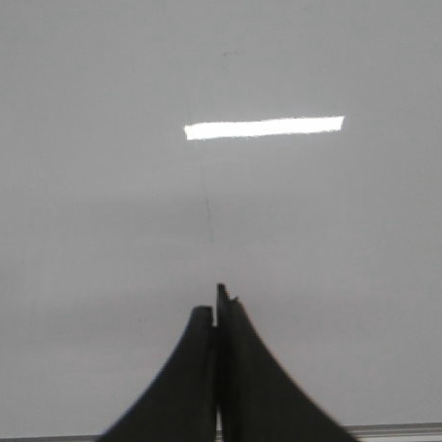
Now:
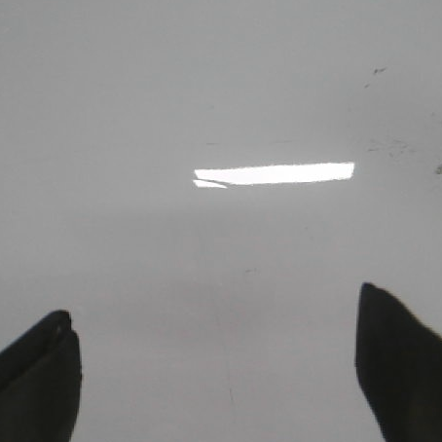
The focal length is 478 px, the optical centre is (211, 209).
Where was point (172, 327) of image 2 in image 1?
[133, 127]
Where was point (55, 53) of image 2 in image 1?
out of view
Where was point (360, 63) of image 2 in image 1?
out of view
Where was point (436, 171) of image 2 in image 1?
out of view
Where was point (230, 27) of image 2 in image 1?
out of view
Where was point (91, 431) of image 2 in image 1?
[39, 257]
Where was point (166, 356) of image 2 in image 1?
[127, 163]
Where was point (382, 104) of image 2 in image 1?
out of view
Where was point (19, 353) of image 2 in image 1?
on the gripper
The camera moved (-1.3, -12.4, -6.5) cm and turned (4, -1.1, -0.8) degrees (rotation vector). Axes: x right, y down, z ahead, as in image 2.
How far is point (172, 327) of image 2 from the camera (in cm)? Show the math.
Same point in image 1: (133, 127)
Lens distortion: small
Without the rotation = (133, 127) rotated by (-4, 1.1, 0.8) degrees = (144, 160)
Disparity in y = 160 - 327 = -167 px
Pixels from centre = 160 - 209 = -49 px
Depth = (focal length * move down - pixels from centre * move ahead) / disparity = (478 * (-12.4) - (-49) * (-6.5)) / (-167) = (-5927.2 - 318.5) / (-167) = -6245.7 / (-167) = 37.4 cm
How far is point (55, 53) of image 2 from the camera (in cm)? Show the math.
Same point in image 1: out of view, so can't triangulate
Depth by eye: about 38.0 cm
